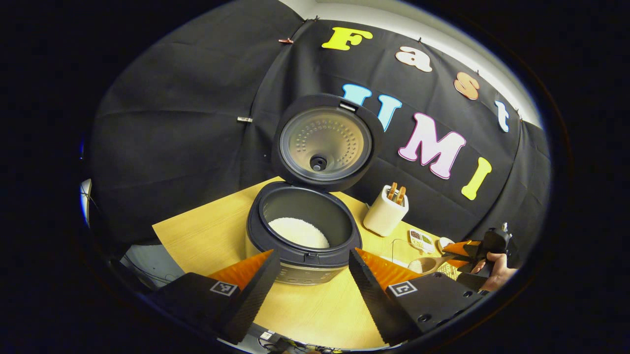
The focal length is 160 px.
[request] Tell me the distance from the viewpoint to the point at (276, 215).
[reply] approx. 38.3 centimeters
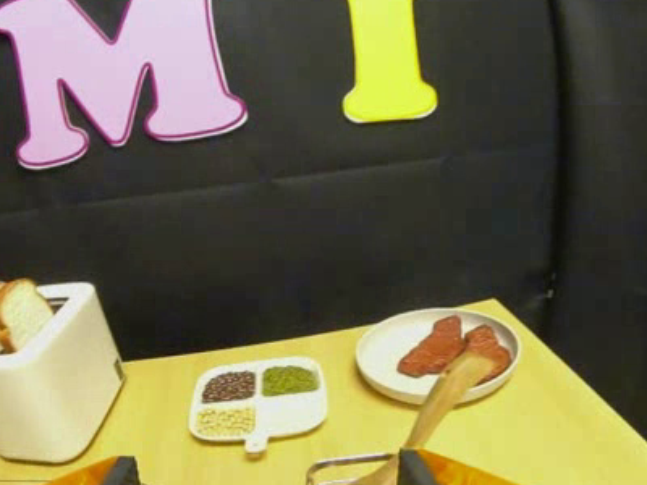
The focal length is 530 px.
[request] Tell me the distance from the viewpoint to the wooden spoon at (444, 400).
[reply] approx. 31.4 centimeters
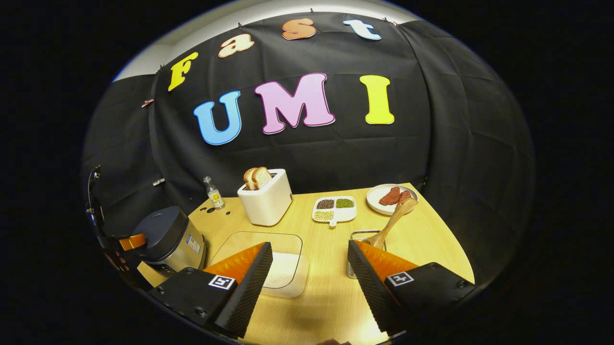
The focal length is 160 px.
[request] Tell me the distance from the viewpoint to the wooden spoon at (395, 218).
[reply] approx. 24.8 centimeters
